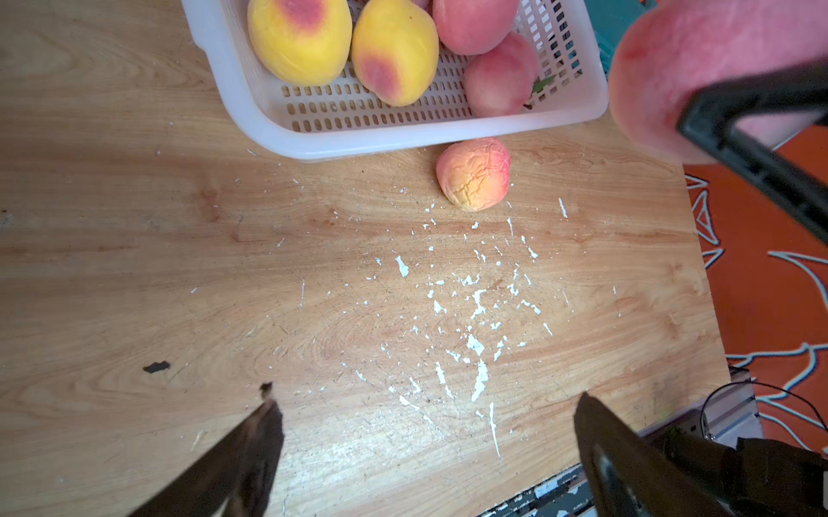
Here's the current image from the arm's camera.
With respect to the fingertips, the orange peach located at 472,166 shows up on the right side of the frame.
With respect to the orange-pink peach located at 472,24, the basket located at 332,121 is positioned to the left in the frame.
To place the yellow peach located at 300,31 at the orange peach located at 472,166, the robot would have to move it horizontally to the right in the image.
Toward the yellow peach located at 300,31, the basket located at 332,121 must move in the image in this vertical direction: up.
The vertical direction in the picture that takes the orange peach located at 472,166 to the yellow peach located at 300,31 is up.
